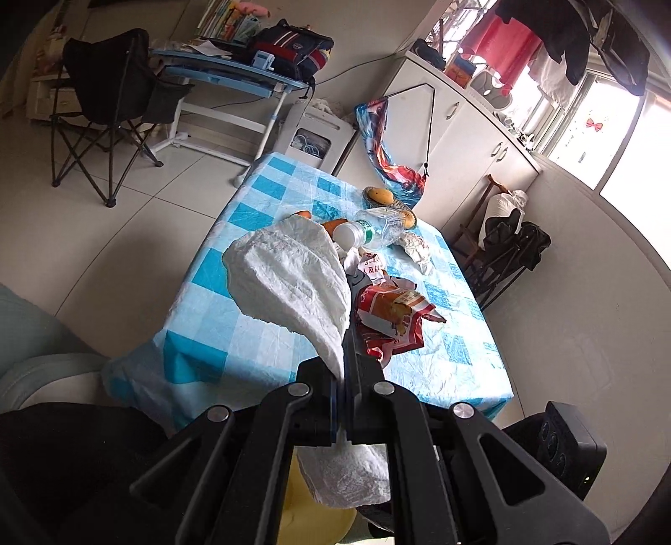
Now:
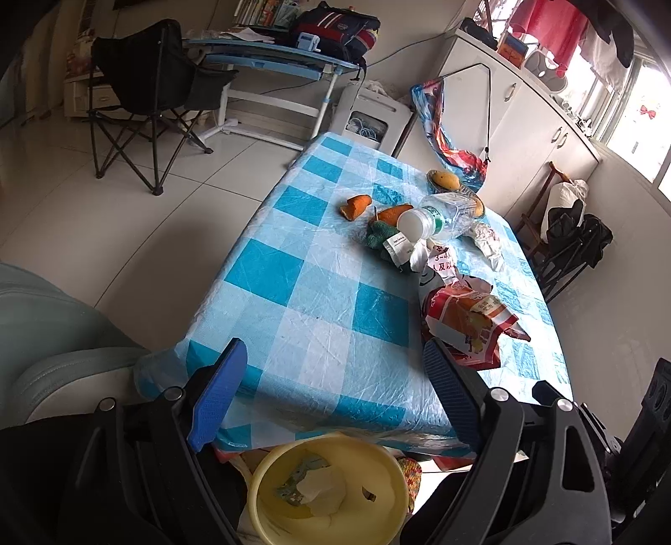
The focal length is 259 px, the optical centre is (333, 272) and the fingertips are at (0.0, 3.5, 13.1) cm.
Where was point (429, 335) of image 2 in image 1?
[360, 325]
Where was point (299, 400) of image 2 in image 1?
[258, 376]
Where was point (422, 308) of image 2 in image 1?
[354, 304]
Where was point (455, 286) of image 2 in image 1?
[383, 285]
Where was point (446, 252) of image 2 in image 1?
[374, 257]
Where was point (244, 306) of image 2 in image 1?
[209, 303]
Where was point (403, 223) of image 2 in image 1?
[337, 234]
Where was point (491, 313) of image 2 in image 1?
[411, 303]
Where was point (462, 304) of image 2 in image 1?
[387, 298]
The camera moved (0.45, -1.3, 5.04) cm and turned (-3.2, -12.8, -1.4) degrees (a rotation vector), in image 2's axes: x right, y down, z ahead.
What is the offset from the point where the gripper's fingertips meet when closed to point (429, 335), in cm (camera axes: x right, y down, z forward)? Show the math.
In image 1: (360, 325)
Lens distortion: too large to triangulate
Depth by eye ≈ 22.3 cm
Right of the camera ≈ 8.8 cm
Down from the camera ≈ 5.9 cm
Offset = (right, down, depth) - fingertips = (8.8, 5.9, 22.3) - (0.0, 3.5, 13.1) = (8.8, 2.4, 9.2) cm
Between the fingers? no
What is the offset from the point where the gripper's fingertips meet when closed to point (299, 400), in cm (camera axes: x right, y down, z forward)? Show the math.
In image 1: (258, 376)
Lens distortion: small
Corrected for the turn = (258, 376) rotated by (3.2, 12.8, 1.4) degrees = (317, 355)
Shift in y = 355 - 400 = -45 px
Pixels from centre = 355 - 272 = 83 px
Depth = (focal length * move down - pixels from centre * move ahead) / shift = (259 * (-1.3) - 83 * 5.04) / (-45) = (-336.7 - 418.32) / (-45) = -755.02 / (-45) = 16.8 cm
Right of the camera ≈ -2.5 cm
Down from the camera ≈ 9.2 cm
Offset = (right, down, depth) - fingertips = (-2.5, 9.2, 16.8) - (0.0, 3.5, 13.1) = (-2.5, 5.7, 3.7) cm
Between the fingers? no
